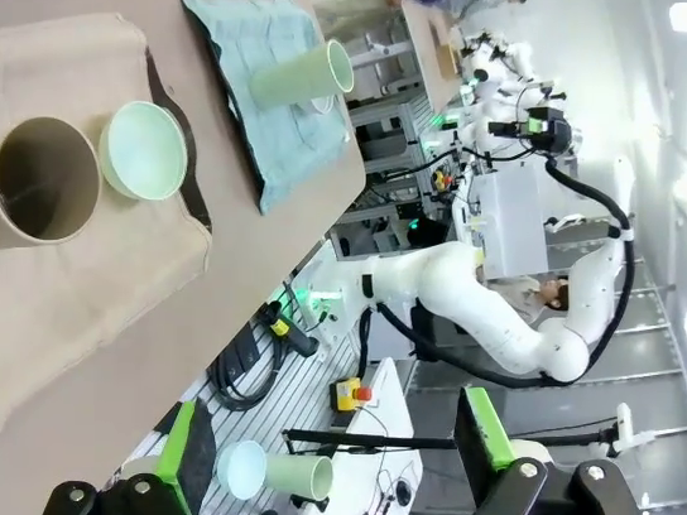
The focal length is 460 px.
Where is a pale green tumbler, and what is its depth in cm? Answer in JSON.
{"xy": [301, 75], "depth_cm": 67.9}
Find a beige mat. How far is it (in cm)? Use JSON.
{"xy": [27, 322], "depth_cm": 37.3}
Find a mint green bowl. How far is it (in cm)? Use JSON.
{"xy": [145, 150], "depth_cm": 49.2}
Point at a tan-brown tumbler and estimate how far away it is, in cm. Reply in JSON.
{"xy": [27, 192], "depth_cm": 32.7}
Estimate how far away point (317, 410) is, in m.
1.116
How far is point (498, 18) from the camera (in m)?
4.442
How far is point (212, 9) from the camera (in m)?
0.647
